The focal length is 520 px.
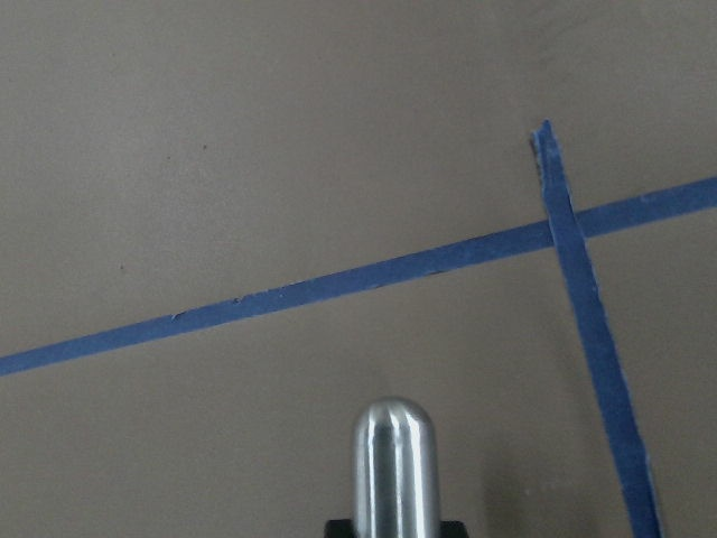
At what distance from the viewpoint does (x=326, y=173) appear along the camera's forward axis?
0.727ft

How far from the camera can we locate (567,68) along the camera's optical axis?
19.3 cm

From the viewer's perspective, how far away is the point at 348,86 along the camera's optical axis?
0.741ft

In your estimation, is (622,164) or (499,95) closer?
(622,164)

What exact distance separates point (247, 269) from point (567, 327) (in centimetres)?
13.1

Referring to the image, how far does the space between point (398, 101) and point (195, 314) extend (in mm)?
127

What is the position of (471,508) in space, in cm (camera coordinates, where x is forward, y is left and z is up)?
(17.6, -3.8, -8.0)

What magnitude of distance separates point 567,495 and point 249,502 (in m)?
0.12

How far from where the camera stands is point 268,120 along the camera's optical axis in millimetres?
238

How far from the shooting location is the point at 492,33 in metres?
0.21

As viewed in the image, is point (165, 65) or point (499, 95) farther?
point (165, 65)

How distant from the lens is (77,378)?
251 millimetres

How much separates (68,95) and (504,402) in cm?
28.1

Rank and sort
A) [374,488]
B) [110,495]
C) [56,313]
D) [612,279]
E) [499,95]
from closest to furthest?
1. [374,488]
2. [612,279]
3. [499,95]
4. [110,495]
5. [56,313]

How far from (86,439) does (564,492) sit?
0.21m

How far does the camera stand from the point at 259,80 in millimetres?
245

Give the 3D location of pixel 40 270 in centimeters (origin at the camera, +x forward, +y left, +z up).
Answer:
(27.4, 16.8, 0.1)

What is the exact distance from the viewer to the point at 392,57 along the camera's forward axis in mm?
221

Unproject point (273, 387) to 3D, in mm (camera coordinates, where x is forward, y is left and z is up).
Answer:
(211, 35, -47)

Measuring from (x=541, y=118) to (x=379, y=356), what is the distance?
10.7 cm

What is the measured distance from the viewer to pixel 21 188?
0.958ft

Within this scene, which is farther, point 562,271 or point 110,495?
point 110,495

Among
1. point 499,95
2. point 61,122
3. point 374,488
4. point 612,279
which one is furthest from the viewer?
point 61,122
